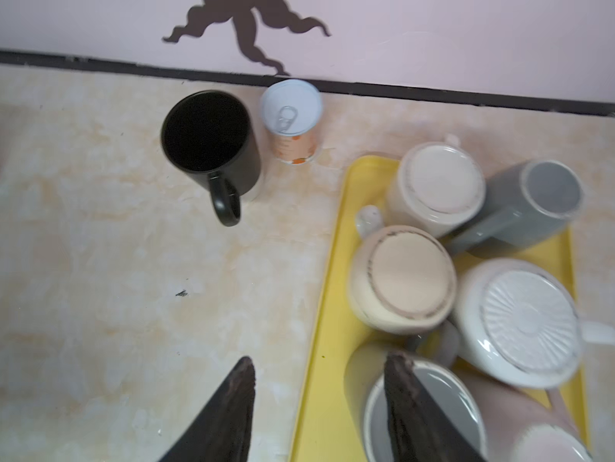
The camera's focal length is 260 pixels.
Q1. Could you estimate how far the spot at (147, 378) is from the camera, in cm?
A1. Roughly 29.0 cm.

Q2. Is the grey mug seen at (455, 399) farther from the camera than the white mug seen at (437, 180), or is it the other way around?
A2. The white mug.

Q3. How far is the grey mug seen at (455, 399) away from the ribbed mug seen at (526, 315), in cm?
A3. Roughly 9.3 cm.

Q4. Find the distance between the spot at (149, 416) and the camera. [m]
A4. Roughly 0.280 m.

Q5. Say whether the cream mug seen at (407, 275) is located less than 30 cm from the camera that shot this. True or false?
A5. True.

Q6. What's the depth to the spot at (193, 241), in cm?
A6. Roughly 32.8 cm.

